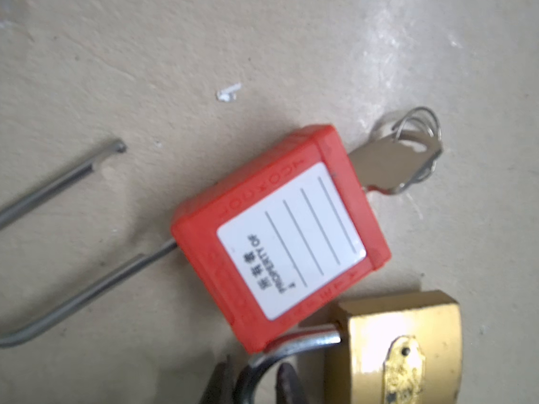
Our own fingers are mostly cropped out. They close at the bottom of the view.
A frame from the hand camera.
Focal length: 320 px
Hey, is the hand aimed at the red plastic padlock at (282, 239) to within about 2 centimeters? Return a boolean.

False

